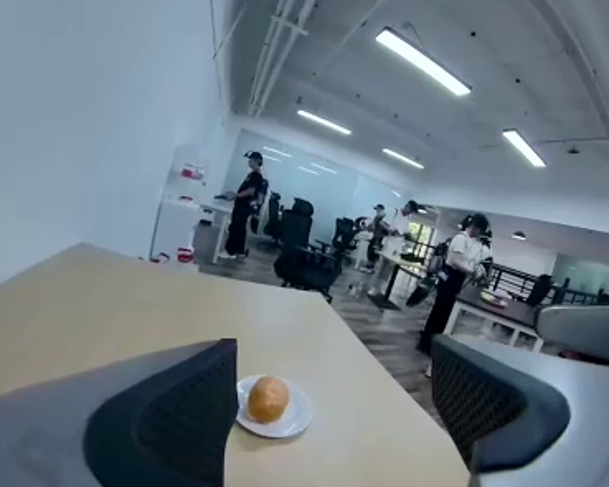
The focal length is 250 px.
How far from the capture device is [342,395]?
49.1 centimetres

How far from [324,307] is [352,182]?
4.59 meters

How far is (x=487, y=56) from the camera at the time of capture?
6.557 ft

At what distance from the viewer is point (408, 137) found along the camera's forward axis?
16.064ft

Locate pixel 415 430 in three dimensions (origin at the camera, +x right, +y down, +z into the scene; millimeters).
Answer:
(206, 376, 407)

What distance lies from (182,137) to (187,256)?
92.9 cm

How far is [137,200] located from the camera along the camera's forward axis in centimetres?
129.8

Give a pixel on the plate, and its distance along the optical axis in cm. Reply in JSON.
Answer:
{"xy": [287, 425], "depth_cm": 37.2}

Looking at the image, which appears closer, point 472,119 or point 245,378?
point 245,378

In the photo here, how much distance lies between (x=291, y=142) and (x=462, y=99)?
329.1 cm

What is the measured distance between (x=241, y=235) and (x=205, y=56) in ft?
8.62

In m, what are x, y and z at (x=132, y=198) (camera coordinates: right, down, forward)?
(-0.927, -0.221, 1.210)

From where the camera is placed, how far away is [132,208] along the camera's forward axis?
1.25 metres

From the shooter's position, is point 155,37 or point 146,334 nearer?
point 146,334

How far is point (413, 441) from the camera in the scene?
0.38 metres

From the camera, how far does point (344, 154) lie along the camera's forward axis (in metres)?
5.01

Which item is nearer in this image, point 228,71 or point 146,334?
point 146,334

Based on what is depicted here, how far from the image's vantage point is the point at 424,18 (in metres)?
1.90
